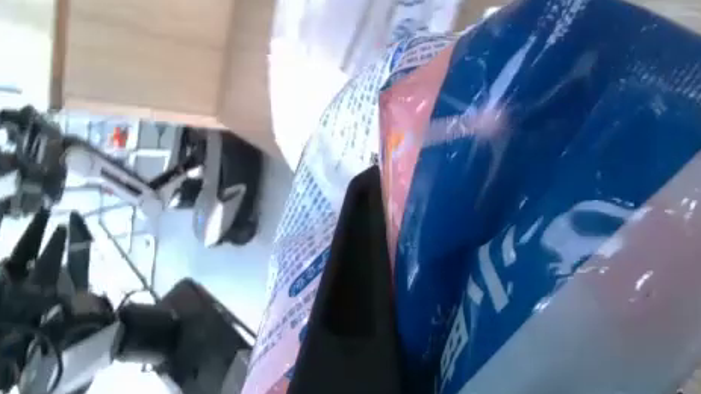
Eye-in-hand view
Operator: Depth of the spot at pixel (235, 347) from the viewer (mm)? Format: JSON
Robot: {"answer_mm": 626}
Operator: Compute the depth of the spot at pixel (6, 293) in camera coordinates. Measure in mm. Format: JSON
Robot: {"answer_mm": 554}
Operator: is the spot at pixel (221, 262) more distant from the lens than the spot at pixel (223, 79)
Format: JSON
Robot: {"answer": true}
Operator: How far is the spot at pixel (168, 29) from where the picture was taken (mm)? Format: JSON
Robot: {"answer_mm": 797}
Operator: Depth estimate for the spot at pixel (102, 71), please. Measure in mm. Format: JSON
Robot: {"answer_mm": 763}
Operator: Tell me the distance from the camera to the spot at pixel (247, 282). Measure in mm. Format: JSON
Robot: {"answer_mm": 2136}
